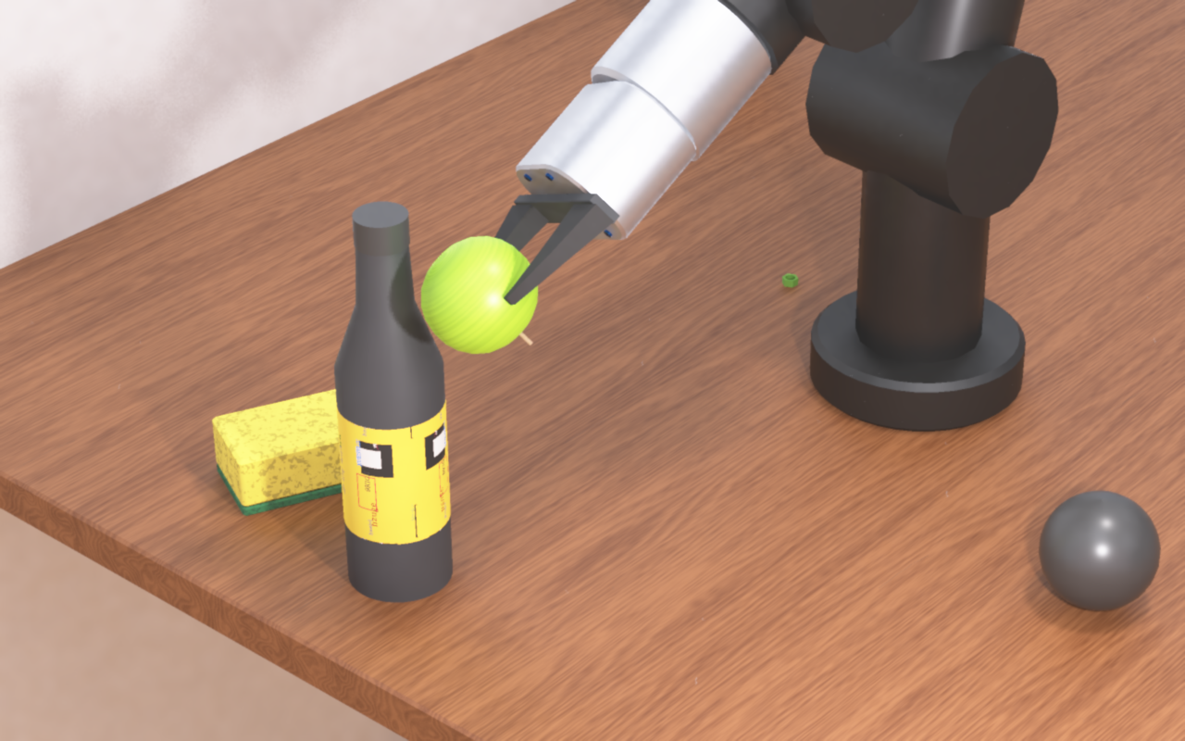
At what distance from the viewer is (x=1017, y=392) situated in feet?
5.60

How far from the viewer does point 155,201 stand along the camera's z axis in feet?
6.42

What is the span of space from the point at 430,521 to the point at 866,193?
0.35m

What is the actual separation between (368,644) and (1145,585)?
429 millimetres

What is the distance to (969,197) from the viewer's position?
1.60 metres

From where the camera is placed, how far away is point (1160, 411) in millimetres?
1697

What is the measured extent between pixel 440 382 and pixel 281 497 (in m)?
0.18

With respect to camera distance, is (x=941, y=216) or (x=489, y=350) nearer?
(x=489, y=350)

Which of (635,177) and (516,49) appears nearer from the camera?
(635,177)

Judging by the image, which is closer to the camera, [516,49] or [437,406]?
[437,406]

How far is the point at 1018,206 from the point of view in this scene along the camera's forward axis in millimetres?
1936

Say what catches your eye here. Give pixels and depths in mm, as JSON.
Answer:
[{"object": "bottle", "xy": [392, 422], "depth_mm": 1470}]

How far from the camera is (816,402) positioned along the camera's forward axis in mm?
1711

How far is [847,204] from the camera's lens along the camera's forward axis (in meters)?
1.94

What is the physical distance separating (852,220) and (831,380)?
255mm

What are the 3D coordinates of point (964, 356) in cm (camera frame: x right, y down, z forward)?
(23.1, -0.9, 169.0)

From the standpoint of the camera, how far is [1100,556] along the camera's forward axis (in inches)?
58.17

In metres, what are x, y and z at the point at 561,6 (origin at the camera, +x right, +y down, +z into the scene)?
(-0.026, -0.301, 2.247)
